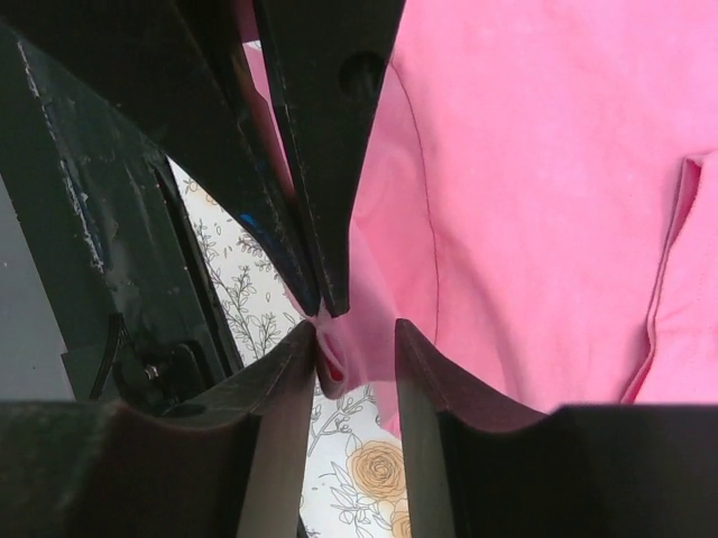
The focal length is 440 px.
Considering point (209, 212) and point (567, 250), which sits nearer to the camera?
point (567, 250)

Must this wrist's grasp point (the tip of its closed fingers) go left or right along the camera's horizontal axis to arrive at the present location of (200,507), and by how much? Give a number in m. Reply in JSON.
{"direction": "left", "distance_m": 0.016}

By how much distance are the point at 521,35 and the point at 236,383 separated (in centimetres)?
20.5

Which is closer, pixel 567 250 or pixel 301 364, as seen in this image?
pixel 301 364

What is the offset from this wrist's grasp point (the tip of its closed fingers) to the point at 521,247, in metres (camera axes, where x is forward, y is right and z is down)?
(0.072, 0.083, -0.033)

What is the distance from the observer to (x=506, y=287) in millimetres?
226

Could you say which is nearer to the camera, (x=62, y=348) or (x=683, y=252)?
(x=683, y=252)

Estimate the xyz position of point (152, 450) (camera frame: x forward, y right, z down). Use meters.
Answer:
(0.037, -0.018, 0.015)

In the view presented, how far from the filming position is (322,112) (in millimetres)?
75

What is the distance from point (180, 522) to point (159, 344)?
27.5 cm

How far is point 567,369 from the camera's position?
0.219 meters

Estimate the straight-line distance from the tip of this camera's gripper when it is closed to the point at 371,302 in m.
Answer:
0.012

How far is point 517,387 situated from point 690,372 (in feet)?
0.251

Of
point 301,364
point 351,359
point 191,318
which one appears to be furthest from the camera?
point 191,318

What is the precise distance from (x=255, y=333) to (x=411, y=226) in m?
0.116

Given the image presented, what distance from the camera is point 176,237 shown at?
0.909ft

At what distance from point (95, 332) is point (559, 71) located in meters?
0.323

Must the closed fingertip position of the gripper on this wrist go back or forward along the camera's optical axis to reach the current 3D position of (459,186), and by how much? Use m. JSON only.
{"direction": "forward", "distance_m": 0.075}

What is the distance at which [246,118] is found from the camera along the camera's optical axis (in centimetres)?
7.3

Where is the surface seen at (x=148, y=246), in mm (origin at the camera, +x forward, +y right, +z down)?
(283, -136, -18)

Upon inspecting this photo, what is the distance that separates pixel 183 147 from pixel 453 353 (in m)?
0.194

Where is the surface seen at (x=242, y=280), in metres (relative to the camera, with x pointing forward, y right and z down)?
(0.267, -0.070, 0.004)

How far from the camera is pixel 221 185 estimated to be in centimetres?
8.5

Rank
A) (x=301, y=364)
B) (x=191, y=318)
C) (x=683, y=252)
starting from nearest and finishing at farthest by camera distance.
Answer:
1. (x=301, y=364)
2. (x=683, y=252)
3. (x=191, y=318)

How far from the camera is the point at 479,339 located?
23.4 centimetres

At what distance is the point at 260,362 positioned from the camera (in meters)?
0.104

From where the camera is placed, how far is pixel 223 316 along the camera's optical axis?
0.275m
